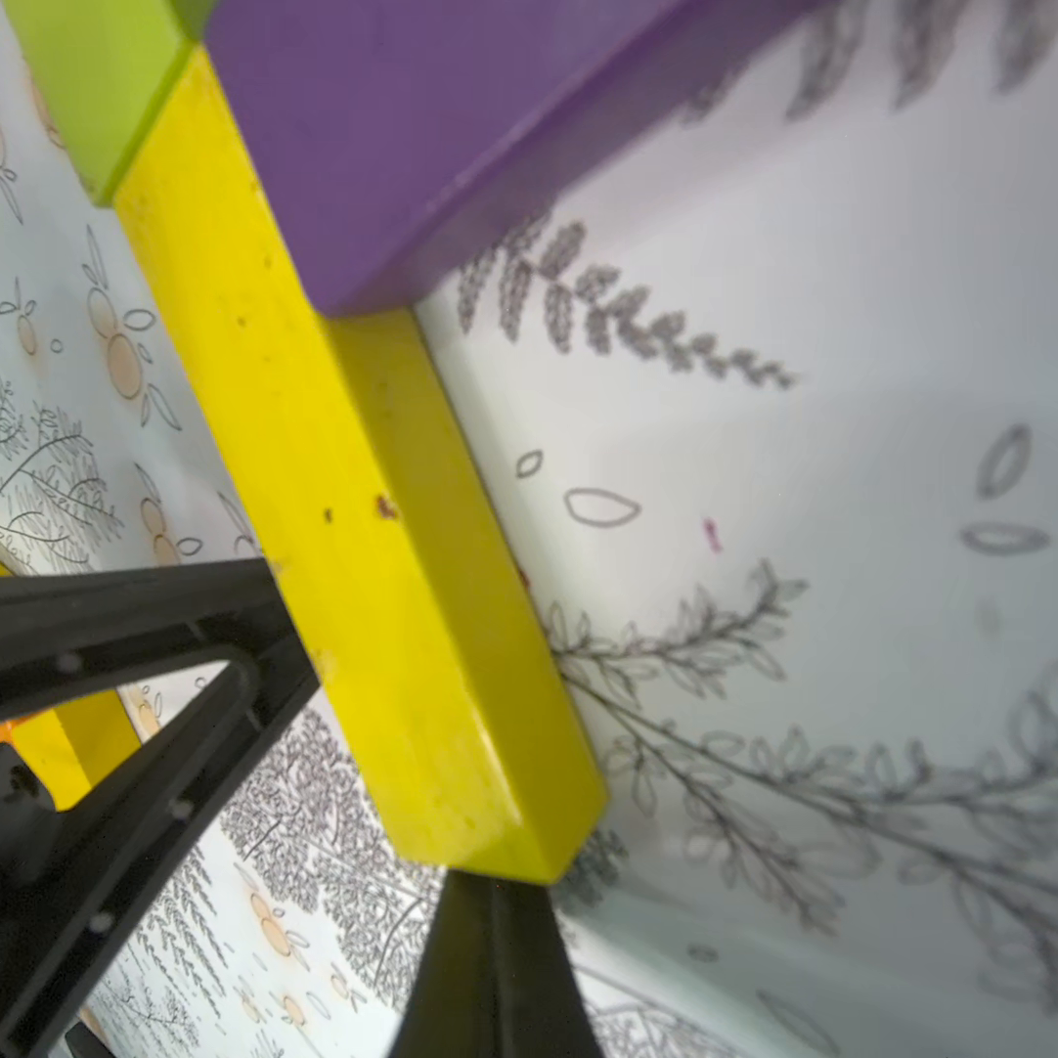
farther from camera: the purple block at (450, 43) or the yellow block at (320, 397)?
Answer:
The yellow block.
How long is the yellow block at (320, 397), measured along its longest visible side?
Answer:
8.9 cm.
